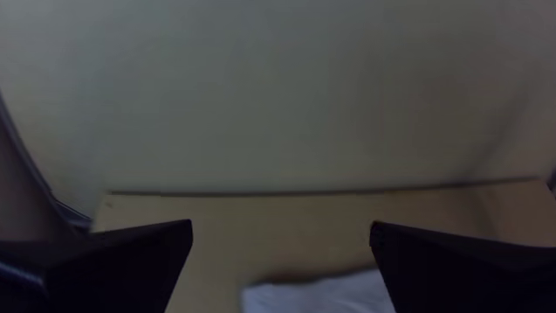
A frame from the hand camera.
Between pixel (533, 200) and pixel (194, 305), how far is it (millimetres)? ~930 mm.
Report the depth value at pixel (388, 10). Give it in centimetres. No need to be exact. ~37 cm.
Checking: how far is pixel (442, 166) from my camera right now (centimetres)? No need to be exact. ~61 cm.
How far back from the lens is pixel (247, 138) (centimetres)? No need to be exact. ~50 cm.
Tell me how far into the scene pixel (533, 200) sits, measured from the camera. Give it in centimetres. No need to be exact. ~65 cm.
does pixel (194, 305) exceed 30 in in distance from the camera No.
